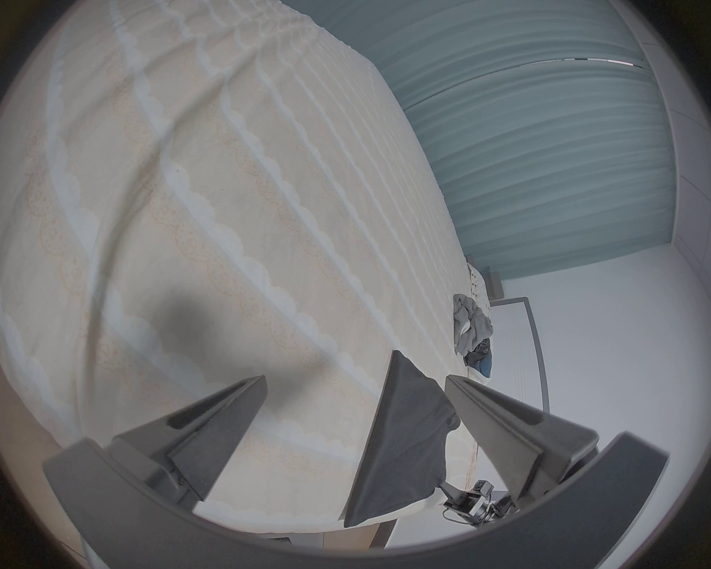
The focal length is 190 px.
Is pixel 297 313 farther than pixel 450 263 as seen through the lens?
No

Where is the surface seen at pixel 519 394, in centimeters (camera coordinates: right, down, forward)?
(103.7, 68.9, 89.2)

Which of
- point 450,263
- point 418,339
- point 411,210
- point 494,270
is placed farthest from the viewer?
point 494,270

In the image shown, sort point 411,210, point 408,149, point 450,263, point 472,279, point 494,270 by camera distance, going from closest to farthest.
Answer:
point 411,210 < point 408,149 < point 450,263 < point 472,279 < point 494,270

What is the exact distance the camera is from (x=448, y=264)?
0.70 m

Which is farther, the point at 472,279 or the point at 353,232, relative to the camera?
the point at 472,279

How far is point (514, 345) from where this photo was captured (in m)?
1.13

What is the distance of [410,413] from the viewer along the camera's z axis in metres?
0.25

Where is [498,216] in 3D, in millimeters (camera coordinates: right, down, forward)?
(1121, -537, 1272)

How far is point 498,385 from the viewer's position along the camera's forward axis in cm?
100.8

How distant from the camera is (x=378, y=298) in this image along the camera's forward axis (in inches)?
9.69

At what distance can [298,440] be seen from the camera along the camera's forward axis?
0.397ft

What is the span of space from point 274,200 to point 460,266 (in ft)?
3.54

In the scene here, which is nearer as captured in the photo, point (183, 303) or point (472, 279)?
point (183, 303)

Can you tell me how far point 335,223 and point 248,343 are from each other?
0.15 m

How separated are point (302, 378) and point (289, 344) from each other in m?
0.03

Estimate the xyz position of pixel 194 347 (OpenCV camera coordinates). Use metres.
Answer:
(-0.089, 0.035, 0.086)

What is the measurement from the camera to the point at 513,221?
4.075 feet

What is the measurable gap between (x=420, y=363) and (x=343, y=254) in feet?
0.82

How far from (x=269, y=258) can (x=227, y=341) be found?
6.6 centimetres

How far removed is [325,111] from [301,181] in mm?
165

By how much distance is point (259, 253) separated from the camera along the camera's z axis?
130 millimetres

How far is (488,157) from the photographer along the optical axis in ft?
3.40
